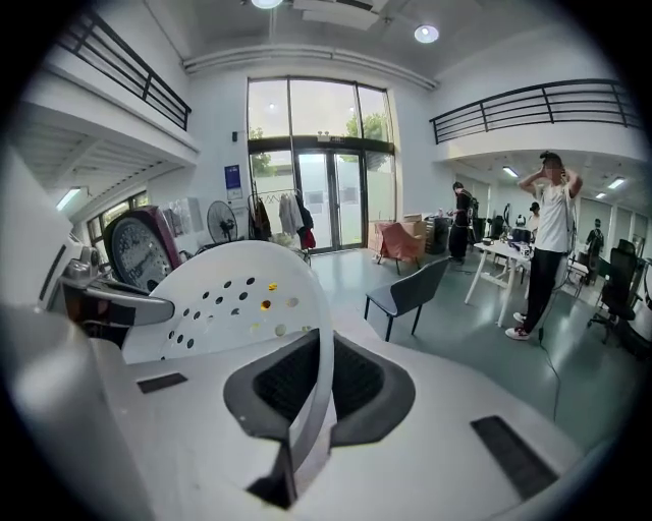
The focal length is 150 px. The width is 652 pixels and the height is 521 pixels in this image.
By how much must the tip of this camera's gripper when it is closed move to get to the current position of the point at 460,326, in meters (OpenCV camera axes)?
(1.371, 0.642, 1.076)

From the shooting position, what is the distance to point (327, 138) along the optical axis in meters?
2.919

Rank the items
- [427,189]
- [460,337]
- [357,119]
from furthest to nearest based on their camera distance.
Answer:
1. [427,189]
2. [357,119]
3. [460,337]

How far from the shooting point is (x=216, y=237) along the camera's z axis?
97.72 inches

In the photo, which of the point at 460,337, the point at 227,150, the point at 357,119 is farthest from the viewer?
the point at 357,119

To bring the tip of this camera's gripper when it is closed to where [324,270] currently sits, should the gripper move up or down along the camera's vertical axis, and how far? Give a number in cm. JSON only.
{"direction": "down", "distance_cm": 18.1}

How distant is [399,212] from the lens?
3.710 meters

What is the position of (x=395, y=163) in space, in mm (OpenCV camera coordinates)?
(1807, -2443, 3425)

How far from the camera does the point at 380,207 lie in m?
3.752

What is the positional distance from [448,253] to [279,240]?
394.0 centimetres

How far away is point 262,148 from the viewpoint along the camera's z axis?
2662 mm

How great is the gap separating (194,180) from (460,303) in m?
4.807

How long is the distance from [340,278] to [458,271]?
2139mm

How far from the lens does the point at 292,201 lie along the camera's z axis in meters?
2.731

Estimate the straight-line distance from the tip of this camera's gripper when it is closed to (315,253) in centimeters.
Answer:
359.2

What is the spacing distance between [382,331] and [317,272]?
1.652 m

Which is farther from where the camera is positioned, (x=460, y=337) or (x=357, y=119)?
(x=357, y=119)

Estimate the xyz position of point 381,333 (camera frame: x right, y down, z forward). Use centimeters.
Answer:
(52.8, 72.2, 133.3)

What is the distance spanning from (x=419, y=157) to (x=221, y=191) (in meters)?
4.733

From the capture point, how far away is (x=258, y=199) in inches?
100.33

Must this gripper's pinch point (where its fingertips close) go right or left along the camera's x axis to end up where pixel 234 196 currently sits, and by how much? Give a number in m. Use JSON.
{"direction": "left", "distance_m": 1.762}

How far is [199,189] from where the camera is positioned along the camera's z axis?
2.385m

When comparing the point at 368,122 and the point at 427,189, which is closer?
the point at 368,122

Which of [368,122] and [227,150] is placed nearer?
[227,150]

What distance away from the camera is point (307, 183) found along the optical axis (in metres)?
3.187

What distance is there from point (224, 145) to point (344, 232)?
3.247 m

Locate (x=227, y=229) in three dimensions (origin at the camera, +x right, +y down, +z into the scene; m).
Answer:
(-1.536, -0.440, 2.155)
